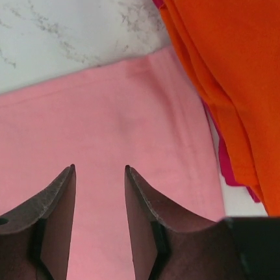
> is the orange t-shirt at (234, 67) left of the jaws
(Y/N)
N.
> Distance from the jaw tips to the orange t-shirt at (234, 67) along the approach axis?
Around 2.0 in.
